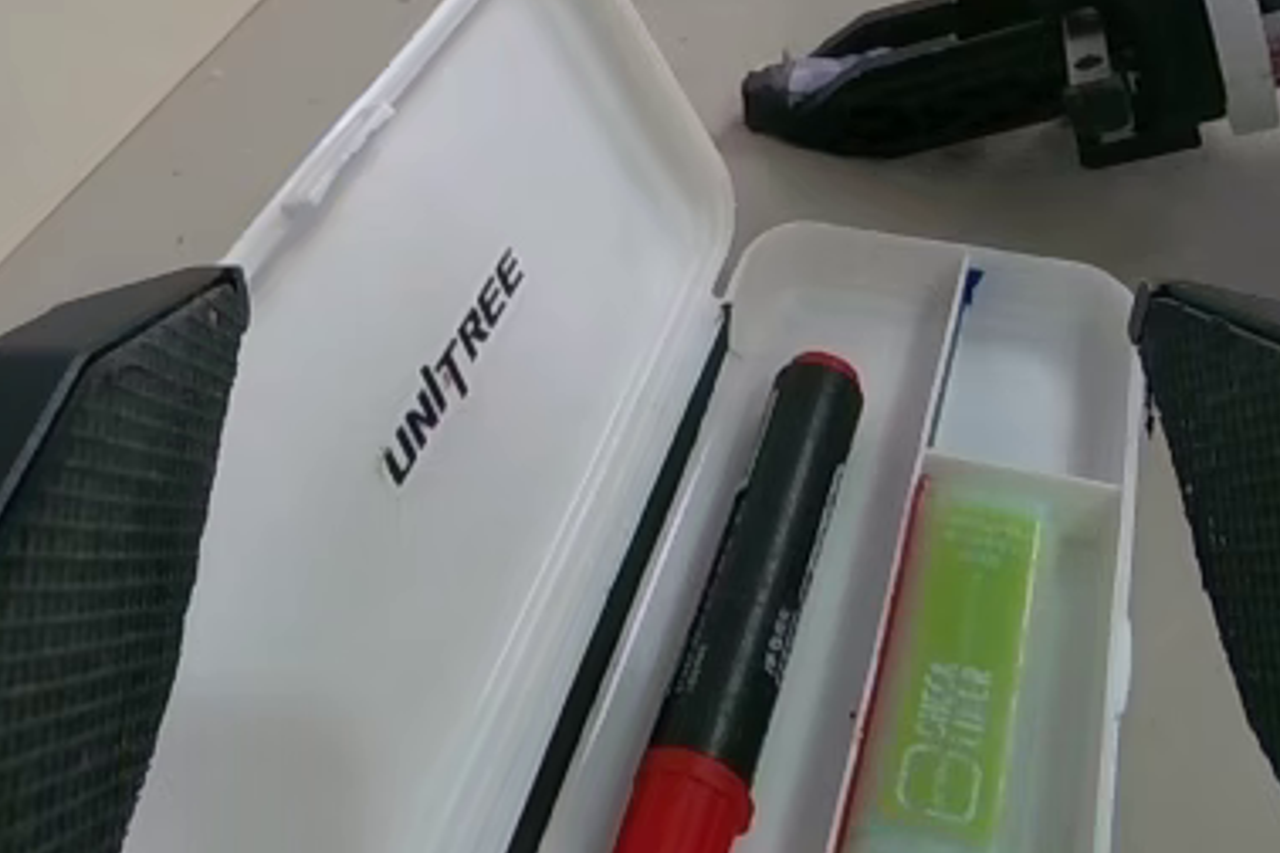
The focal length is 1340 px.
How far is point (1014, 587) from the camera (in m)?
0.237
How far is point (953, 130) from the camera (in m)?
0.333
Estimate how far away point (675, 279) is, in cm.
29.0
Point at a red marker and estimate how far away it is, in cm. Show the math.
Position in the image: (722, 685)
Endpoints: (681, 658), (777, 690)
Span in pixels = √((777 − 681)² + (690 − 658)²) = 101 px
Physical span ≈ 1.7 cm
Depth = focal length × physical span ÷ span in pixels = 1340 × 1.7 ÷ 101 = 22.6 cm
